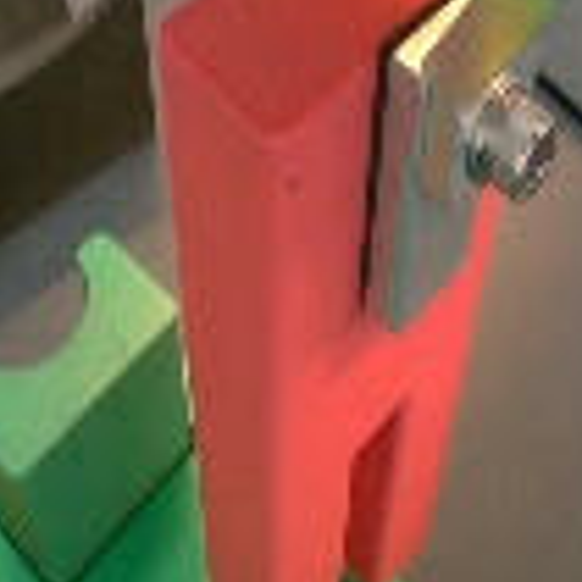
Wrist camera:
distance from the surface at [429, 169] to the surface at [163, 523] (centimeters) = 17.6
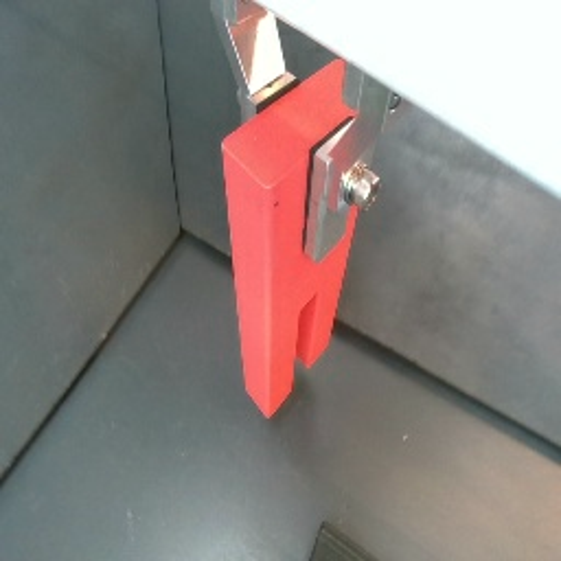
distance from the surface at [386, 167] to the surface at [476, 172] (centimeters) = 6.4
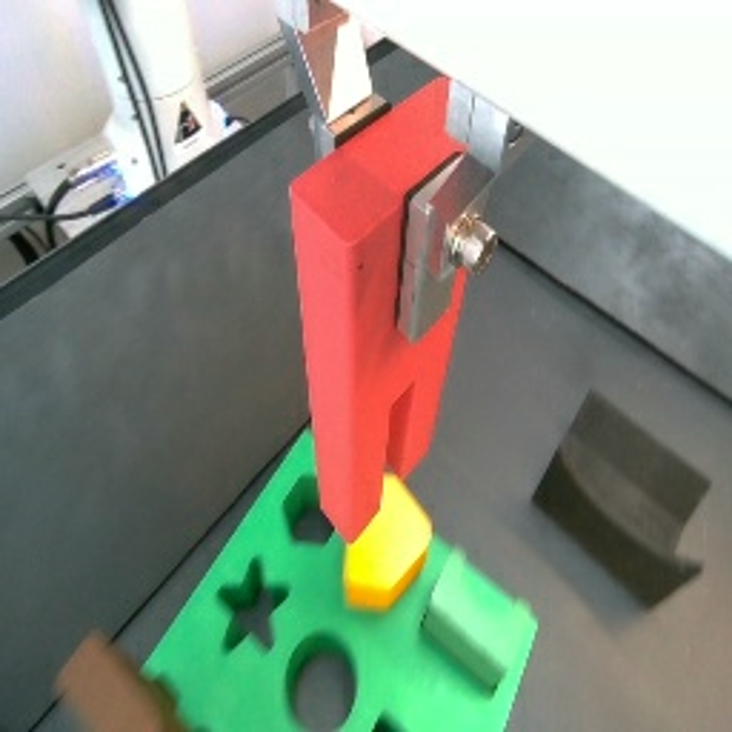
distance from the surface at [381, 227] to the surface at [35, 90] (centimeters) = 75.5
